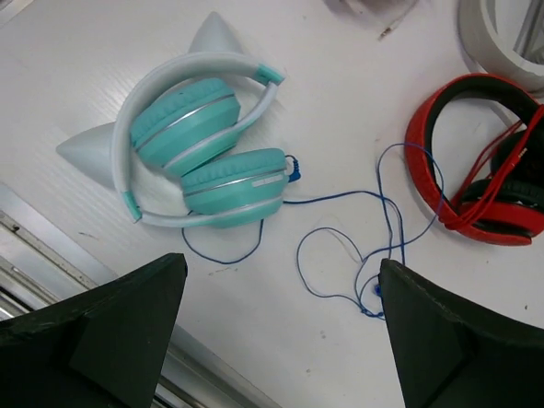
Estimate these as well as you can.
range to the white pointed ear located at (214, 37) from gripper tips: 23.9 centimetres.
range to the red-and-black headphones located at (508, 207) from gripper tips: 28.9 centimetres.
